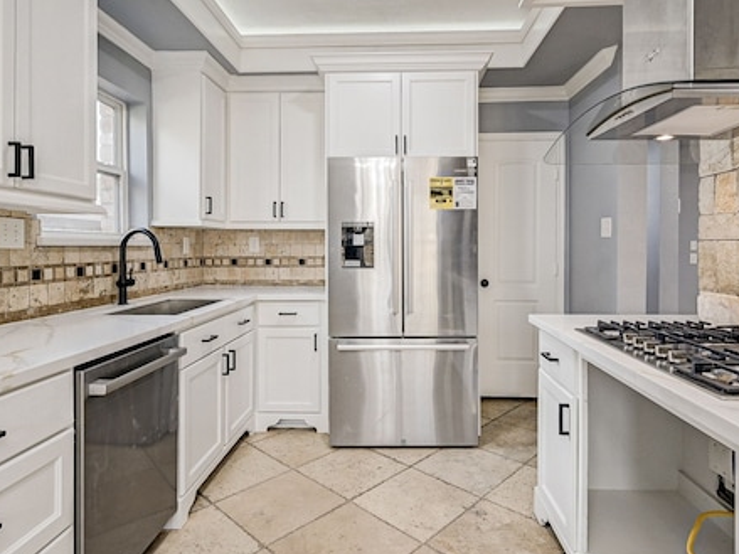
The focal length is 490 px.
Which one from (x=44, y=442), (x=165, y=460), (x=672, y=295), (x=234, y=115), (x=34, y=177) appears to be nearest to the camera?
(x=44, y=442)

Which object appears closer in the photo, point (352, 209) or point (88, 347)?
point (88, 347)

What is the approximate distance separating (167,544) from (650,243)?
117 inches

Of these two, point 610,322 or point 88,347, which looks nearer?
point 88,347

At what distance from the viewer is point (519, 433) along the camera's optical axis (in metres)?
3.36

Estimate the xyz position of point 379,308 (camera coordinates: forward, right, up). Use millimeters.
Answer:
(3038, 51, -195)

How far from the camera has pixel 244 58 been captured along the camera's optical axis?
11.0 ft

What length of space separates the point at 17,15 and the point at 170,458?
5.49ft

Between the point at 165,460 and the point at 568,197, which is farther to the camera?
the point at 568,197

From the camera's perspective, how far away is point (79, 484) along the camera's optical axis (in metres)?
1.39

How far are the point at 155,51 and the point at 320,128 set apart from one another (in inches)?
46.3

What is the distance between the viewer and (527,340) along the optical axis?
407cm

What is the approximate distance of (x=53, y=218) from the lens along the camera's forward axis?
88.0 inches

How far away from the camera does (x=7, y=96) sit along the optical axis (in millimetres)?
1443

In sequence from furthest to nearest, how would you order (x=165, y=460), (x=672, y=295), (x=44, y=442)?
(x=672, y=295) > (x=165, y=460) > (x=44, y=442)

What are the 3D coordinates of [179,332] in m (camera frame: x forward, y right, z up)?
(2.04, -0.81, -0.24)

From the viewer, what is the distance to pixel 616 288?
3.28 m

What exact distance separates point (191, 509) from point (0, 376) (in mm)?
1414

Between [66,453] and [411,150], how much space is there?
2.42m

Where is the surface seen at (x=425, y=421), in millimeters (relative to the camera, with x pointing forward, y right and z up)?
(3073, 329, -888)

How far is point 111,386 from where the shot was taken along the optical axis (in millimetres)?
1464

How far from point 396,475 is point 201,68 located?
2.70 metres

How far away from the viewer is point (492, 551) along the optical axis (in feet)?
6.64
